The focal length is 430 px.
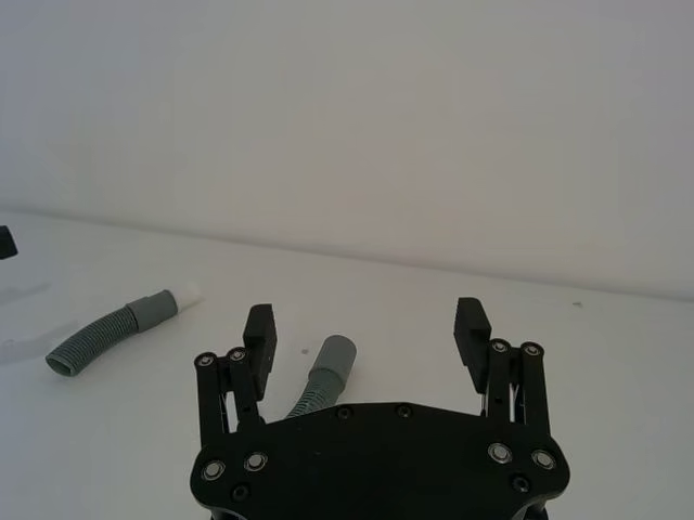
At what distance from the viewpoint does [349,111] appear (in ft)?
1.383

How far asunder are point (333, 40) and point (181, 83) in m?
0.171

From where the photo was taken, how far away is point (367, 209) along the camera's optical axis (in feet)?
1.568

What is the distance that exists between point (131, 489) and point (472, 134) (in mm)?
398

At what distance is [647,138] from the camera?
37.6 cm

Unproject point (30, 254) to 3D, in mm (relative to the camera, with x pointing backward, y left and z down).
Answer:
(-491, 370, -7)

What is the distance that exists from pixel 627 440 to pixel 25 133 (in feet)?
2.300

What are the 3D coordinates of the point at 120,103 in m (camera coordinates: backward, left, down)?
(-0.471, 0.255, -0.175)

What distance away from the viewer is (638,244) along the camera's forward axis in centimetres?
43.3

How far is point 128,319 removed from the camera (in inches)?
14.47

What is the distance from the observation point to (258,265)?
19.18 inches

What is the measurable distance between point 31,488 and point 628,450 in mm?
409

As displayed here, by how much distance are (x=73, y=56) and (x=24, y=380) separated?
0.336 m

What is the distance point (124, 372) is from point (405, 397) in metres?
0.232

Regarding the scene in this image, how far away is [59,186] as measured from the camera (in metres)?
0.554

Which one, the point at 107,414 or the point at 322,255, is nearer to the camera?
the point at 107,414

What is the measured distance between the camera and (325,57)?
39.9cm

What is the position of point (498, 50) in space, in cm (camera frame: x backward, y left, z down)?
(-36.7, -12.9, -18.2)

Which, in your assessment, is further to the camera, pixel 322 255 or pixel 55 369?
pixel 322 255

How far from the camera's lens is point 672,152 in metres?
0.377
